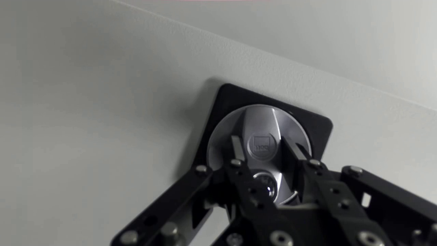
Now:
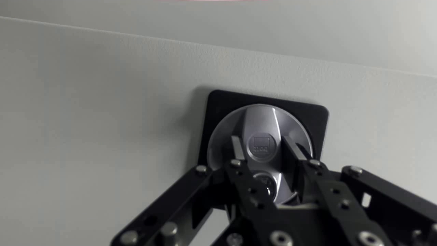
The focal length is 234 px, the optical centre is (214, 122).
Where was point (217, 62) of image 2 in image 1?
[233, 57]
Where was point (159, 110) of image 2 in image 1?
[166, 96]
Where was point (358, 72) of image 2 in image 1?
[367, 91]
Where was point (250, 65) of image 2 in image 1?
[265, 66]
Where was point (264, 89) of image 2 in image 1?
[275, 92]
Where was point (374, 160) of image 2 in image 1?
hidden
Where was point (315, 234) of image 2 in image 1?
on the gripper
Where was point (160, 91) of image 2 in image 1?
[171, 76]
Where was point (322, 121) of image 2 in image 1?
[326, 133]
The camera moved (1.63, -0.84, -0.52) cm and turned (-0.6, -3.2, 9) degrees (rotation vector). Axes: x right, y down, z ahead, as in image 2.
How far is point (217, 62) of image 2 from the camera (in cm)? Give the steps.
Match in image 1: (233, 57)
Lens distortion: small
Corrected for the turn = (233, 57) rotated by (0.6, 3.2, -9) degrees = (236, 51)
Disparity in x = 236 - 217 = 19 px
Pixels from centre = 236 - 214 = 22 px
Depth = (focal length · move right - pixels from centre · move ahead) / disparity = (234 · 1.63 - 22 · (-0.52)) / 19 = (381.42 - (-11.44)) / 19 = 392.86 / 19 = 20.7 cm
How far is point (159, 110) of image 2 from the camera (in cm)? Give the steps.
Match in image 1: (166, 96)
Lens distortion: small
Corrected for the turn = (166, 96) rotated by (0.6, 3.2, -9) degrees = (176, 101)
Disparity in x = 176 - 159 = 17 px
Pixels from centre = 176 - 214 = -38 px
Depth = (focal length · move right - pixels from centre · move ahead) / disparity = (234 · 1.63 - (-38) · (-0.52)) / 17 = (381.42 - 19.76) / 17 = 361.66 / 17 = 21.3 cm
